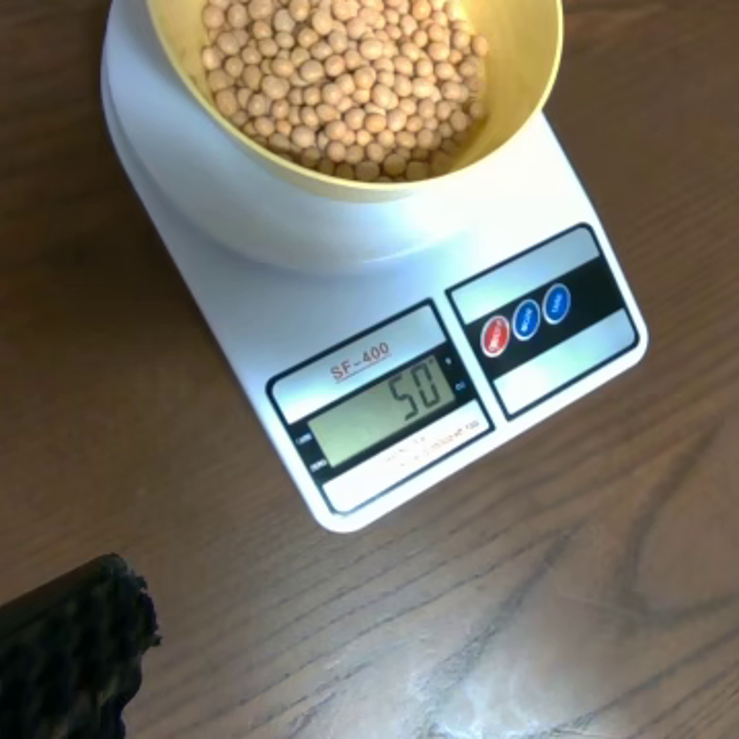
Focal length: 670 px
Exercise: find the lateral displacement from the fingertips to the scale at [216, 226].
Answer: Left 8 centimetres
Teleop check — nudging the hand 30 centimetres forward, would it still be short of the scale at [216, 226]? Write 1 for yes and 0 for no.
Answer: 0
